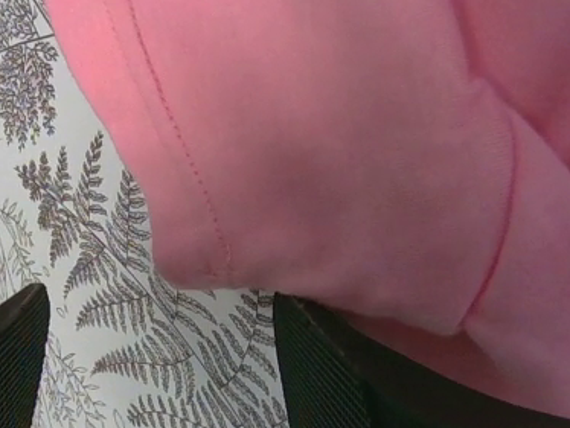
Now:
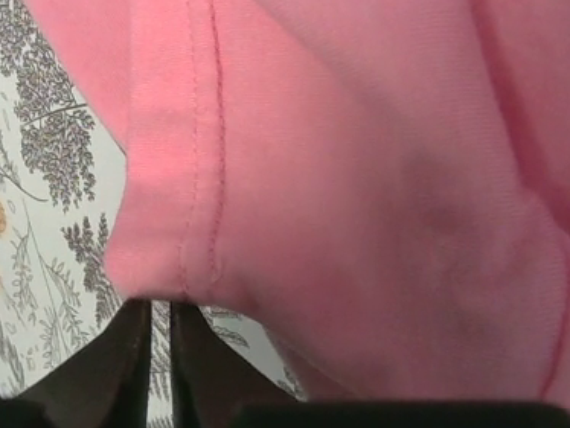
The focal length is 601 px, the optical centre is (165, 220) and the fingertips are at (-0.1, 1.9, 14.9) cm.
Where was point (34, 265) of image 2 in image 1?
out of view
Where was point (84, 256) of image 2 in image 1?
[40, 193]
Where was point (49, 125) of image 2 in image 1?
[7, 60]
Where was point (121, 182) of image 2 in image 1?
[84, 112]
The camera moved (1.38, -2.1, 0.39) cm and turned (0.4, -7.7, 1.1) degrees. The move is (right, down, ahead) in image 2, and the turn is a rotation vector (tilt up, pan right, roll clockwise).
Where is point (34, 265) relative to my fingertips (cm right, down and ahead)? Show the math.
In image 1: out of view, so can't triangulate
Estimated depth ≈ 26.1 cm
Right of the camera = (x − centre x) × depth / focal length = (34 − 165) × 26.1 / 601 = -5.7 cm
Down from the camera = (y − centre y) × depth / focal length = (265 − 220) × 26.1 / 601 = 2.0 cm
Offset = (right, down, depth) − fingertips = (-5.7, 2.0, 26.1) − (-0.1, 1.9, 14.9) = (-5.6, 0.1, 11.2) cm
Between the fingers? no
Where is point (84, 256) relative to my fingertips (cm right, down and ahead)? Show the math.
In image 1: (40, 193)
Lens distortion: small
Without the rotation = (40, 193) rotated by (-0.4, 7.7, -1.1) degrees = (122, 199)
Shift in y = 199 − 256 = -57 px
Pixels from centre = 199 − 220 = -21 px
Depth = (focal length × move down − pixels from centre × move ahead) / shift = (601 × (-2.1) − (-21) × 0.39) / (-57) = (-1262.1 − (-8.19)) / (-57) = -1253.91 / (-57) = 22.0 cm
Right of the camera = (x − centre x) × depth / focal length = (84 − 165) × 22.0 / 601 = -3.0 cm
Down from the camera = (y − centre y) × depth / focal length = (256 − 220) × 22.0 / 601 = 1.3 cm
Offset = (right, down, depth) − fingertips = (-3.0, 1.3, 22.0) − (-0.1, 1.9, 14.9) = (-2.9, -0.6, 7.1) cm
Between the fingers? no
